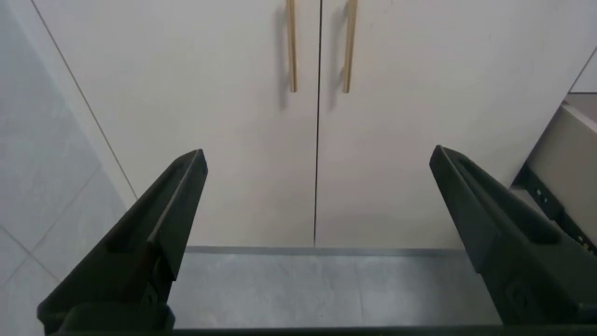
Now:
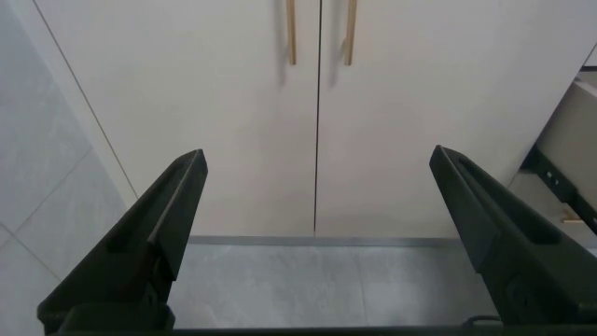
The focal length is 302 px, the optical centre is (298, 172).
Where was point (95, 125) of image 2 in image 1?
[104, 145]
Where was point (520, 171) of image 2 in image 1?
[513, 187]
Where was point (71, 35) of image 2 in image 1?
[83, 64]
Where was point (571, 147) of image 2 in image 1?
[559, 167]
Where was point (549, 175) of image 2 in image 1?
[539, 192]
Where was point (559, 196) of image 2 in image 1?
[547, 214]
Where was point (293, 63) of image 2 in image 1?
[294, 90]
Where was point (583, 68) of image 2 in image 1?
[570, 92]
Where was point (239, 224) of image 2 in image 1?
[241, 236]
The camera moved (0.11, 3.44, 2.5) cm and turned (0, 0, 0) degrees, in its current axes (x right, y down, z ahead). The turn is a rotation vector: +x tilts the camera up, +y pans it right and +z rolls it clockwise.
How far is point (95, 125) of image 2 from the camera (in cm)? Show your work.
Match in image 1: (104, 145)
Lens distortion: small
Corrected for the turn = (104, 145) rotated by (0, 0, 0) degrees = (104, 145)
Shift in y = 145 - 125 = 20 px
Pixels from centre = 145 - 172 = -27 px
Depth = (focal length × move down - pixels from centre × move ahead) / shift = (302 × 3.44 - (-27) × 2.5) / 20 = (1038.88 - (-67.5)) / 20 = 1106.38 / 20 = 55.3 cm
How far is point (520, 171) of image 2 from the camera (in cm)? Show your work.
Match in image 1: (513, 187)
Lens distortion: small
Corrected for the turn = (513, 187) rotated by (0, 0, 0) degrees = (513, 187)
Shift in y = 187 - 171 = 16 px
Pixels from centre = 187 - 172 = 15 px
Depth = (focal length × move down - pixels from centre × move ahead) / shift = (302 × 3.44 - 15 × 2.5) / 16 = (1038.88 - 37.5) / 16 = 1001.38 / 16 = 62.6 cm
